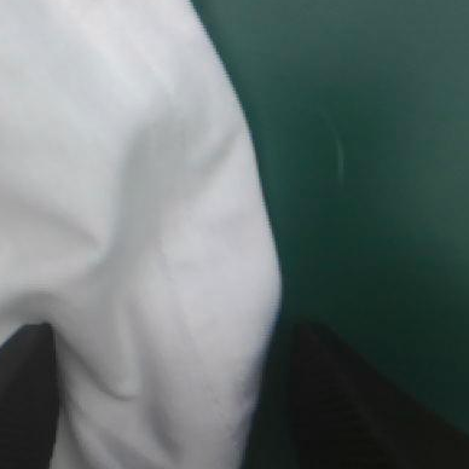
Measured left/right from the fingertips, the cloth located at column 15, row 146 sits 2.7 centimetres to the left.
